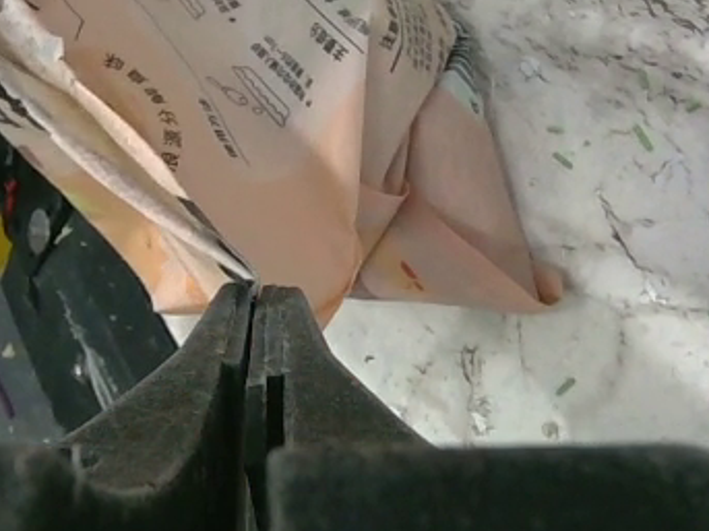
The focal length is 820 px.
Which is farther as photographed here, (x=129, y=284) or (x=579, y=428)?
(x=129, y=284)

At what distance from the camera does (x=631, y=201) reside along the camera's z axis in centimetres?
24.4

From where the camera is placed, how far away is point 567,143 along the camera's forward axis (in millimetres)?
258

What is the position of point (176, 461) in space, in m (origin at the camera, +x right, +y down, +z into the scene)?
(-0.016, 0.018, 0.074)

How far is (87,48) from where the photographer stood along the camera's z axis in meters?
0.168

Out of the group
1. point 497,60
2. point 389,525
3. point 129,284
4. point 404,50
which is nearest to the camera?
point 389,525

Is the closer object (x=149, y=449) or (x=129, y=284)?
(x=149, y=449)

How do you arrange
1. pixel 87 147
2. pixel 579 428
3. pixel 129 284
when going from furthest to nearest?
pixel 129 284, pixel 579 428, pixel 87 147

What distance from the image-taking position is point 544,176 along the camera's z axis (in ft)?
0.867

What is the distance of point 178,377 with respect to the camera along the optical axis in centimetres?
9.9

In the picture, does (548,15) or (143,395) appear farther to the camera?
(548,15)

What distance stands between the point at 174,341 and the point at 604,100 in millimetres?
251

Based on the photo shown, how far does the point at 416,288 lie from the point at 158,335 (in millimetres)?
211

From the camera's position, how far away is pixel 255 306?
5.11 inches

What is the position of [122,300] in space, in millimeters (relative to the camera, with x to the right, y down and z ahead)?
(-130, 20, 452)

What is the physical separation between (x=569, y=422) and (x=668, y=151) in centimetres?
8.7

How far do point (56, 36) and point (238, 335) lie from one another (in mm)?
89

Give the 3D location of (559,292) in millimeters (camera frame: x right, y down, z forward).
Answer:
(63, 8, 260)

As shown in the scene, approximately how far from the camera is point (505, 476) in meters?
0.035

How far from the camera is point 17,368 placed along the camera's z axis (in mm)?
543

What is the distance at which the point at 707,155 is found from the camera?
0.228 m

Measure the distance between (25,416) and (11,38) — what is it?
16.57 inches

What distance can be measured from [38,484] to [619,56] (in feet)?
0.797
